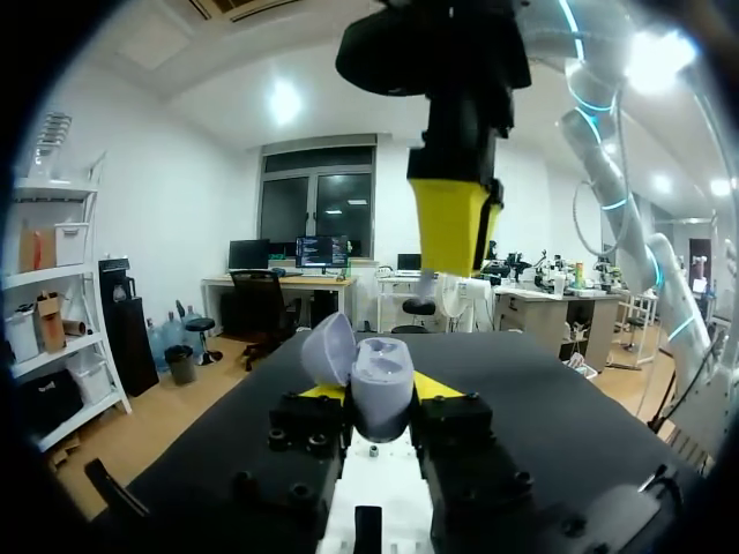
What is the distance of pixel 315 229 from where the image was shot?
9.846ft

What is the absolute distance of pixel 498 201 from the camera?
0.100m

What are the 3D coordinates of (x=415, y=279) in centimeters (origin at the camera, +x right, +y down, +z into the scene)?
(32.9, -2.4, 229.8)

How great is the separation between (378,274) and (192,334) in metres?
1.900

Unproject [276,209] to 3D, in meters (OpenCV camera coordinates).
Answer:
(-1.427, -1.002, 3.022)

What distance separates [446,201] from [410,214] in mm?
2826

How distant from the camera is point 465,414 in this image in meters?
0.070

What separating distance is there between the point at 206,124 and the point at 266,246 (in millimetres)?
1707

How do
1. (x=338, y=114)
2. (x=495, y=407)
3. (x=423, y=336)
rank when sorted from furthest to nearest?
(x=338, y=114), (x=423, y=336), (x=495, y=407)

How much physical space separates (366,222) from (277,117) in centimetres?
169.3

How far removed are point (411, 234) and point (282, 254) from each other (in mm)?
1694

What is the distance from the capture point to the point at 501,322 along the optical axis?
1.638 meters

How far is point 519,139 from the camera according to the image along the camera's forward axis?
2.223 metres

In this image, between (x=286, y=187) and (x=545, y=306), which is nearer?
(x=545, y=306)

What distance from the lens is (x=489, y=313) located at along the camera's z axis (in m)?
1.895

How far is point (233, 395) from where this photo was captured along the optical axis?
0.322 m

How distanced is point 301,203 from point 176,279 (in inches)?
73.32

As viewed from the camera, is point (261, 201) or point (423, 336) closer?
point (423, 336)

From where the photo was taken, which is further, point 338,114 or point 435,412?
point 338,114

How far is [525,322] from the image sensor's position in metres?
1.295

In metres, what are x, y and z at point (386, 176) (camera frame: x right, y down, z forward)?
(0.070, -1.292, 2.756)

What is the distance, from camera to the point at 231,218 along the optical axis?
263.4 centimetres

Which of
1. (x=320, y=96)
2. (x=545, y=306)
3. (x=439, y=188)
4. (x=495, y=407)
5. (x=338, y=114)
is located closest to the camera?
(x=439, y=188)
